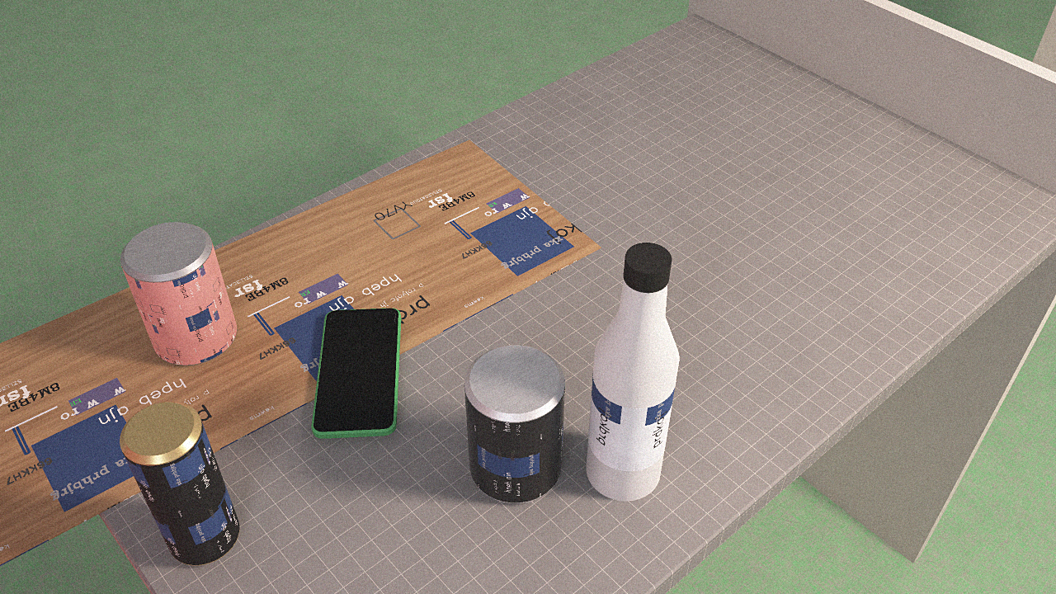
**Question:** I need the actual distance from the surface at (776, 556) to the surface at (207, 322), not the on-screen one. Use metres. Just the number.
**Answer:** 1.019

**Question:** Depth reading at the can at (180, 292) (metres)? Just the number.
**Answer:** 0.807

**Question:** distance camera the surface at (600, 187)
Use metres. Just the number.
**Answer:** 1.054

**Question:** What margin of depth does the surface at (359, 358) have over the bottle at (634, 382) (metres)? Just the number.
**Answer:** 0.192

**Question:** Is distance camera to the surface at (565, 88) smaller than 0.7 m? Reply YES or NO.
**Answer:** NO

